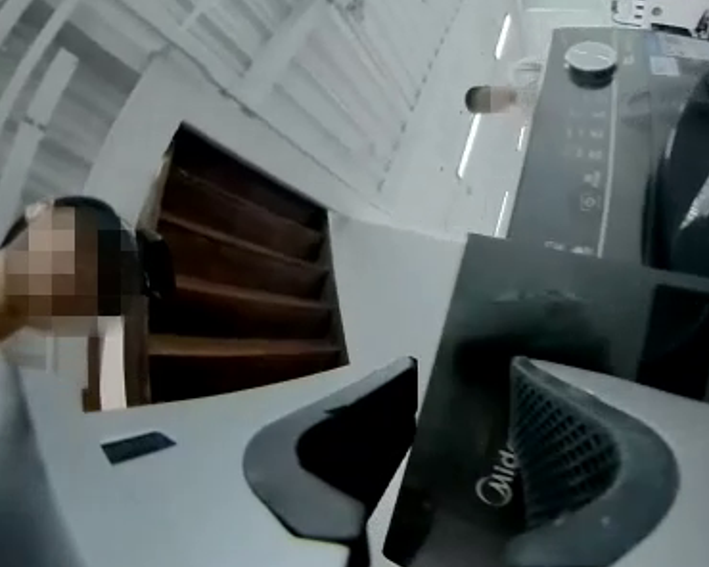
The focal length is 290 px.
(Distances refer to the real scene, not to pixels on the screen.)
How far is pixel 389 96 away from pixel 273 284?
6.779 feet

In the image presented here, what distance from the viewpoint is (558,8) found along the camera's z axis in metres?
3.035

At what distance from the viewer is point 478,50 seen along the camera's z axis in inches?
131.73

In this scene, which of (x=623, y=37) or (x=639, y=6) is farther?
(x=639, y=6)

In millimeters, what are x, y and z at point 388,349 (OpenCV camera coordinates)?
(206, 435, 1957)

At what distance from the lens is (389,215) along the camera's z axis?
2.795 metres

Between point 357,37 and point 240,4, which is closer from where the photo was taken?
point 240,4

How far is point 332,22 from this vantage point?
1712 mm

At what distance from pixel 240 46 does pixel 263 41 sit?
0.174m

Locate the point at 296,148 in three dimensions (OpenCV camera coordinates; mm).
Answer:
(-406, -822, 1768)

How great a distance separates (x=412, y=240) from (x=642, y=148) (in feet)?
6.149

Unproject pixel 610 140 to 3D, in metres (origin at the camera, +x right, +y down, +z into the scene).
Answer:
(0.246, -0.134, 0.187)

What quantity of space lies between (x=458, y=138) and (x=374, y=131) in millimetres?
1975

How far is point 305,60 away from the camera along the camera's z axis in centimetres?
174.5

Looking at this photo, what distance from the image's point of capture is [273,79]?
1.483 m

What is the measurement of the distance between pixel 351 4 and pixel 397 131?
55.55 inches

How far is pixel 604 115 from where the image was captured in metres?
0.191

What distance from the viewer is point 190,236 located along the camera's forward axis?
1.393 m

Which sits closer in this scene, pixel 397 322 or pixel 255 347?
pixel 255 347

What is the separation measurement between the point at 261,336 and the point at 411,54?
2927 millimetres

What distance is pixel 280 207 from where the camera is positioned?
2.037 metres
